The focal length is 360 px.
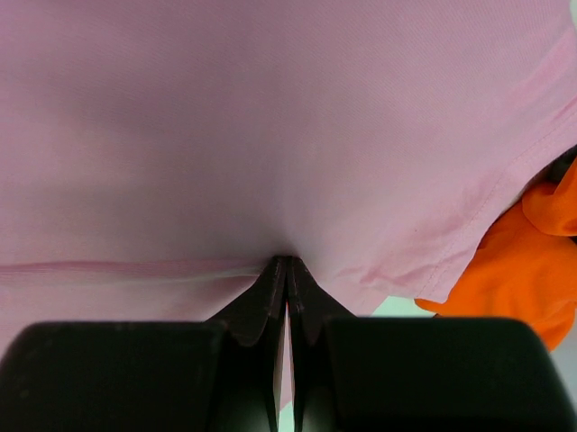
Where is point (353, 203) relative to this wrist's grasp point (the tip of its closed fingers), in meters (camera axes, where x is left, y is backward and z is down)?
(-0.030, -0.007, -0.026)

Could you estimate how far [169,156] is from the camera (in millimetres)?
104

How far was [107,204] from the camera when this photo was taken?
0.103 m

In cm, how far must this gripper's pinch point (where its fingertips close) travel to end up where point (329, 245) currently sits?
2.9

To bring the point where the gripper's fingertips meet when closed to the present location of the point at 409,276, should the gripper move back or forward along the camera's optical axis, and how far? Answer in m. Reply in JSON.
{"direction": "forward", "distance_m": 0.074}

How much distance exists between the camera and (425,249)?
0.212 m

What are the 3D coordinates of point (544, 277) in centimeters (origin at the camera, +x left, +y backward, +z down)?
(-16.7, -22.5, 4.0)

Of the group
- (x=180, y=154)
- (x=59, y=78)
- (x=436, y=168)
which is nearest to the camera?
(x=59, y=78)

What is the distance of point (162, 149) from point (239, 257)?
5.8cm

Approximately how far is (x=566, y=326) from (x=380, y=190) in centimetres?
25.4

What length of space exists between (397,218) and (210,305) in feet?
0.327

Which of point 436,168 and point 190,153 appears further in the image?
point 436,168

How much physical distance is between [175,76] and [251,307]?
0.062 m

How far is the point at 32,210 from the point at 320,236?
4.23 inches

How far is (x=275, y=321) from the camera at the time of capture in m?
0.081

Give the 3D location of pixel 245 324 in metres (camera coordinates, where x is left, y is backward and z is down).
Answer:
(0.009, -0.077, 0.024)

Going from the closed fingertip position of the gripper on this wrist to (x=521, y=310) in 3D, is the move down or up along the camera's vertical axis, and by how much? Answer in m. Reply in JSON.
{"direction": "down", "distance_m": 0.047}

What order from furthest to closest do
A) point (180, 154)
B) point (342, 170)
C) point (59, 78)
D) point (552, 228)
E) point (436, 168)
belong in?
point (552, 228) → point (436, 168) → point (342, 170) → point (180, 154) → point (59, 78)

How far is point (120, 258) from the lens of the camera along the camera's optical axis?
0.383ft

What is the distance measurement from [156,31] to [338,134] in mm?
69

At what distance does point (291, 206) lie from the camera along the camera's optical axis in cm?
14.0

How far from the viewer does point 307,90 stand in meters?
0.111

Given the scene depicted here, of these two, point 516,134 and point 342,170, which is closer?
point 342,170

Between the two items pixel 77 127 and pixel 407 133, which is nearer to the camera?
pixel 77 127

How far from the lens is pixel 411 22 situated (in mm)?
109

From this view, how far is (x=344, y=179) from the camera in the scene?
14.4cm

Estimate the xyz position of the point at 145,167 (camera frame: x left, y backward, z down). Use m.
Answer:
(0.040, -0.102, -0.014)
